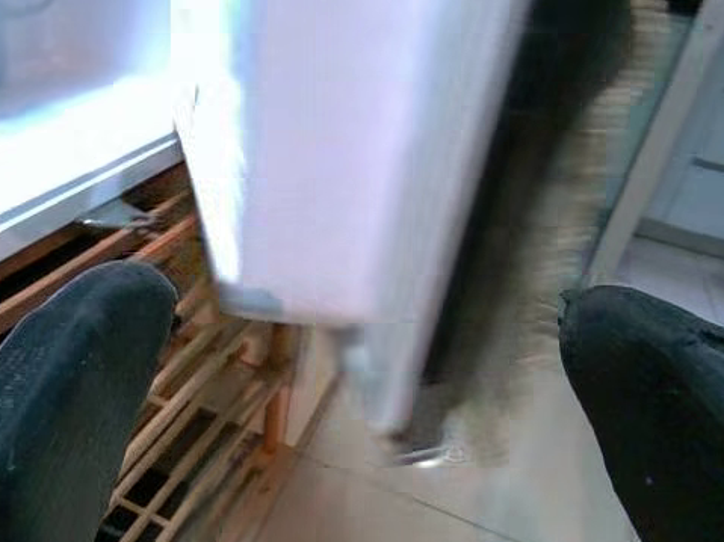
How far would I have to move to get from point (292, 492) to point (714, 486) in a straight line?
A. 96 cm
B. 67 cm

A

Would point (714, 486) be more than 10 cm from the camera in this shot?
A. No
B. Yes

A

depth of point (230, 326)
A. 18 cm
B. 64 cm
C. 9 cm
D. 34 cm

B

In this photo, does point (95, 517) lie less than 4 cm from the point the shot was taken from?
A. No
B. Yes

A

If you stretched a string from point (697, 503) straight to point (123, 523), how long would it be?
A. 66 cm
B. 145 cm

A

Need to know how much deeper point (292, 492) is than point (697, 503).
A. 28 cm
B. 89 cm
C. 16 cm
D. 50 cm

B

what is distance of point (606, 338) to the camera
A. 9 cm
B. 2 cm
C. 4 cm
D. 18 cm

A

